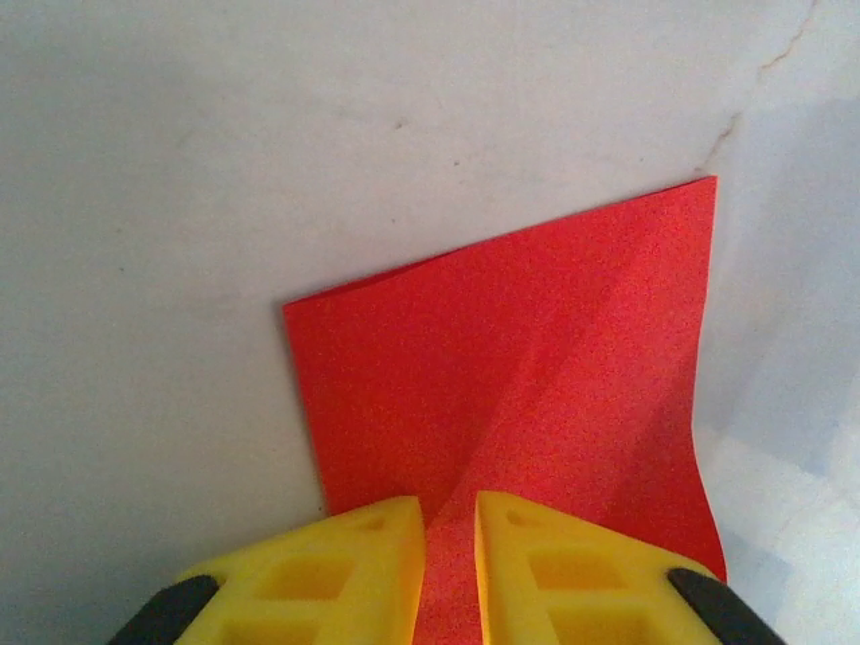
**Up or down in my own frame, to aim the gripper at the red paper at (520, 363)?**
Up

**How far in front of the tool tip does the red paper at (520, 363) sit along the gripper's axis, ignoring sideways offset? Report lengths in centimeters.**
Approximately 1.3 cm

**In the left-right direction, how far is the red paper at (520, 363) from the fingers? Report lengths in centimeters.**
Right by 1.4 cm

